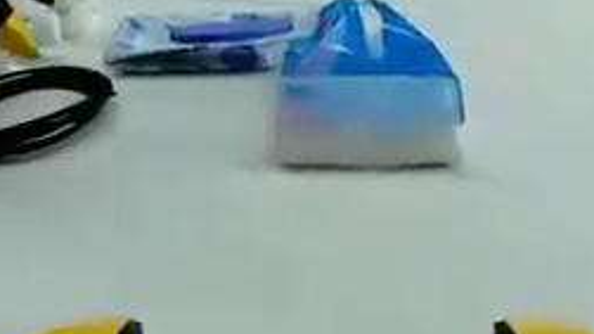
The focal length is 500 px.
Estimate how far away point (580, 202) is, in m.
0.24
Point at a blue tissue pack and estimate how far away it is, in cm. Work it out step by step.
Location: (370, 93)
Opposite edges: (280, 81), (460, 81)
Span in pixels = 460 − 280 = 180 px
True span ≈ 9.8 cm
Depth = focal length × true span ÷ span in pixels = 500 × 9.8 ÷ 180 = 27.2 cm
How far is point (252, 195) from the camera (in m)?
0.26
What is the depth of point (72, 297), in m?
0.18
